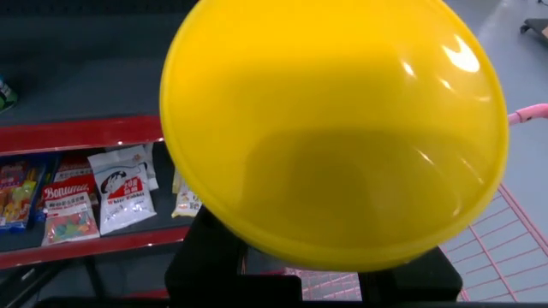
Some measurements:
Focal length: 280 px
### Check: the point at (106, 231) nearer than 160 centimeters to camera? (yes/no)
yes

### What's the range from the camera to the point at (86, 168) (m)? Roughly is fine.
about 0.76 meters

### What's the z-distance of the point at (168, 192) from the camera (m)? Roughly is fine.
about 0.77 meters

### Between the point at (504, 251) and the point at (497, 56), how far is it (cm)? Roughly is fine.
about 159 centimeters

